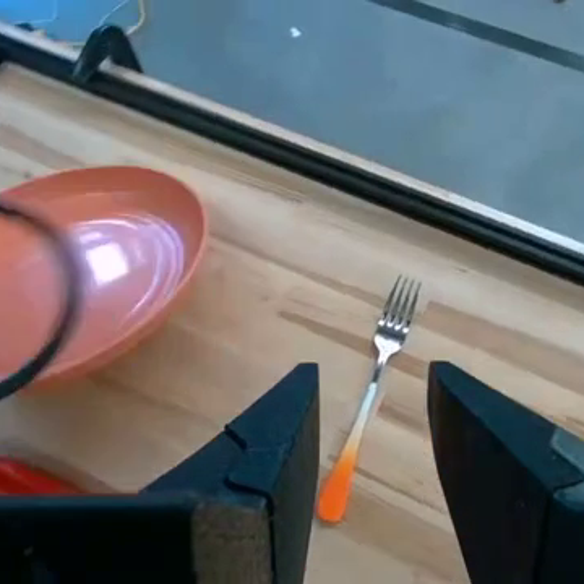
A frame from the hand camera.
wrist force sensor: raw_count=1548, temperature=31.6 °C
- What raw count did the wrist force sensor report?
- The wrist force sensor reported a raw count of 1548.
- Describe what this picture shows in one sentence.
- A gripper's two dark jaws are poised over a fork with a white-to-orange handle on a wooden surface, with a shiny orange-pink dish to the left.
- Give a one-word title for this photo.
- Tabletop
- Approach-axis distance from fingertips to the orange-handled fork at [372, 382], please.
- I'd say 0.290 m.
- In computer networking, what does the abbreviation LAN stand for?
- Local area network
